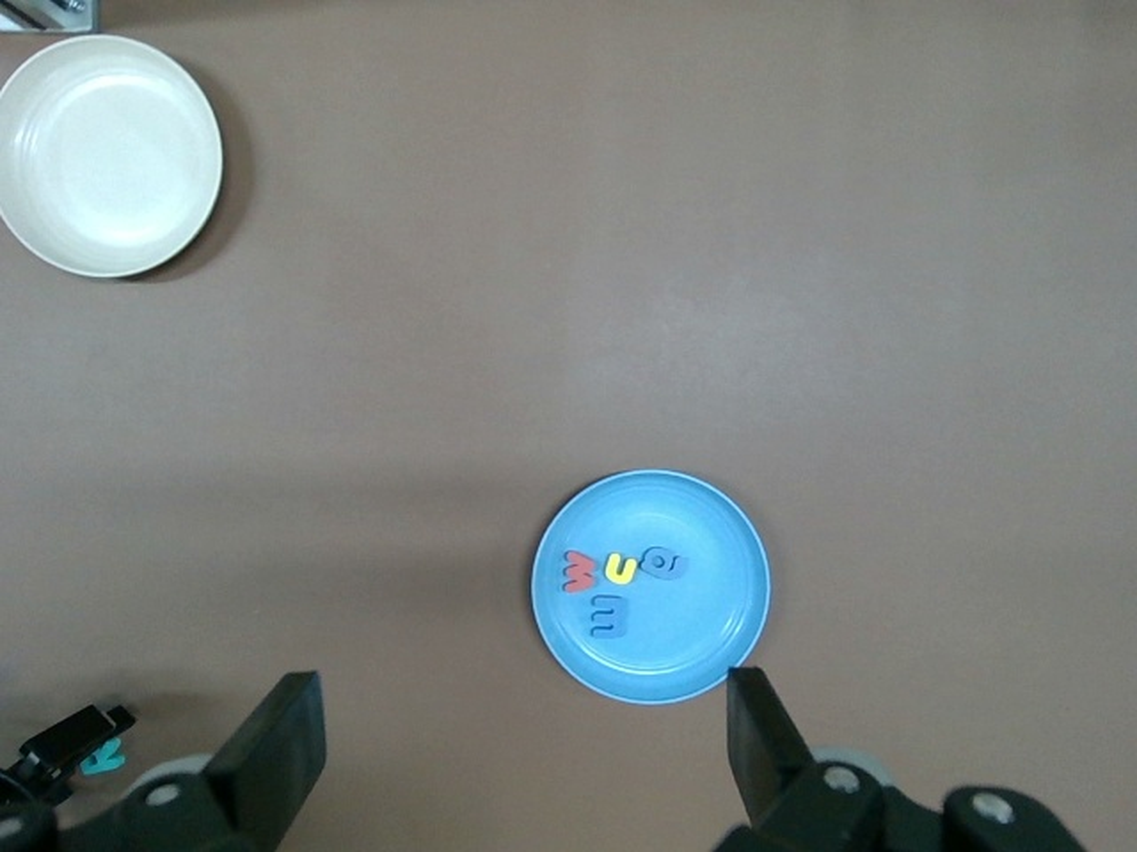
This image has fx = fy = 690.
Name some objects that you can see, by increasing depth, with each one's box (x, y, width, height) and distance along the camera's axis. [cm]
- yellow letter: [604, 552, 34, 34], 58.8 cm
- blue letter: [640, 547, 48, 33], 58.8 cm
- red letter: [563, 550, 32, 43], 58.8 cm
- blue plate: [531, 470, 240, 235], 59.0 cm
- blue letter: [590, 595, 39, 44], 59.1 cm
- white plate: [0, 36, 222, 241], 59.4 cm

